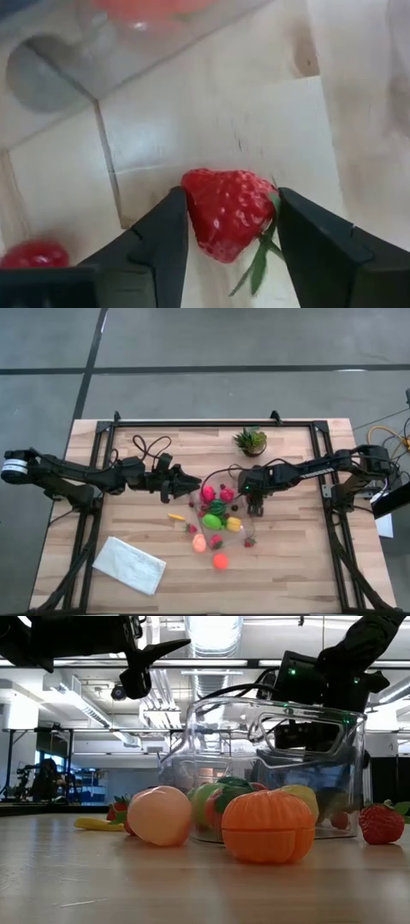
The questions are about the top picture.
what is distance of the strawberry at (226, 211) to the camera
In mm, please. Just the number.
94

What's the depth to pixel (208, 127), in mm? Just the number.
117

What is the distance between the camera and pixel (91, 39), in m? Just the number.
0.113

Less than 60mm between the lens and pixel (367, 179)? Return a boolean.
False

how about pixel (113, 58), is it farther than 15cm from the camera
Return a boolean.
False

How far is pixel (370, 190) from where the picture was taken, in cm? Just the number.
12.2

